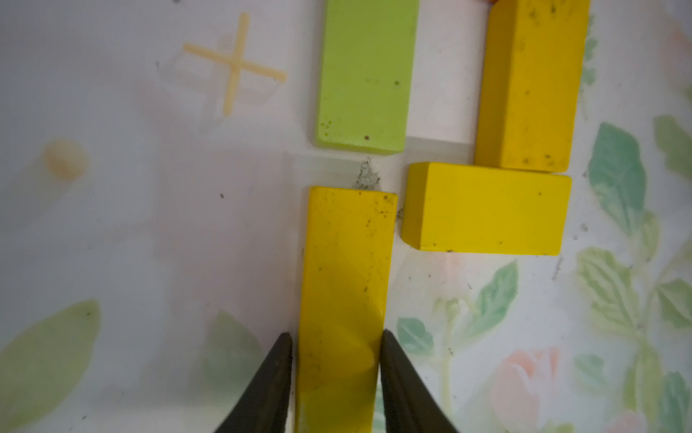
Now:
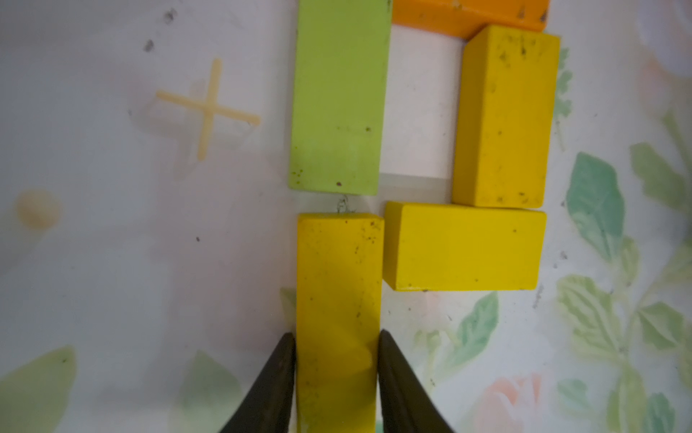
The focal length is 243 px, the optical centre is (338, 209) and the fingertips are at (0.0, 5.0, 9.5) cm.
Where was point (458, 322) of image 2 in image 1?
[478, 291]
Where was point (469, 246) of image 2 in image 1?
[493, 208]
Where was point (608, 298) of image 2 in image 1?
[628, 272]
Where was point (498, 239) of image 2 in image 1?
[523, 202]
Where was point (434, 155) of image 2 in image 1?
[457, 119]
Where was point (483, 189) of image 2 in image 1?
[509, 149]
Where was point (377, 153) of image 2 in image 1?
[405, 108]
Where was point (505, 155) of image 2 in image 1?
[532, 116]
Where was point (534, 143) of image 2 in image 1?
[561, 104]
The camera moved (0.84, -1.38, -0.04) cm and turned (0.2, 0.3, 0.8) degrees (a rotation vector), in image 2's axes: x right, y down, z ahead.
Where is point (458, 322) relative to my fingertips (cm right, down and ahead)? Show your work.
Match in image 1: (478, 291)
Lens distortion: small
With the camera's turn undone = (478, 291) rotated by (-0.2, -0.3, -0.8) degrees = (478, 290)
Shift in y = 290 - 322 = -32 px
Pixels from centre = 290 - 209 = 81 px
Depth = (focal length * move down - pixels from centre * move ahead) / shift = (243 * (-1.38) - 81 * (-0.04)) / (-32) = (-335.34 - (-3.24)) / (-32) = -332.1 / (-32) = 10.4 cm
Right of the camera ≈ 5.2 cm
Down from the camera ≈ 4.5 cm
From the fingertips = (right, down, depth) - fingertips = (5.2, 4.5, 10.4) - (0.0, 5.0, 9.5) = (5.2, -0.5, 0.9) cm
Would the fingertips close on that exact spot? no
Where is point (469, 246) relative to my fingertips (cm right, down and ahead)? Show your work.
Match in image 1: (493, 208)
Lens distortion: small
With the camera's turn undone = (493, 208) rotated by (-0.2, -0.3, -0.8) degrees = (491, 207)
Shift in y = 207 - 246 = -39 px
Pixels from centre = 207 - 209 = -2 px
Depth = (focal length * move down - pixels from centre * move ahead) / shift = (243 * (-1.38) - (-2) * (-0.04)) / (-39) = (-335.34 - 0.08) / (-39) = -335.42 / (-39) = 8.6 cm
Right of the camera = (x - centre x) * depth / focal length = (469 - 338) * 8.6 / 243 = 4.6 cm
Down from the camera = (y - centre y) * depth / focal length = (246 - 209) * 8.6 / 243 = 1.3 cm
From the fingertips = (right, down, depth) - fingertips = (4.6, 1.3, 8.6) - (0.0, 5.0, 9.5) = (4.6, -3.7, -0.9) cm
Would the fingertips close on that exact spot? no
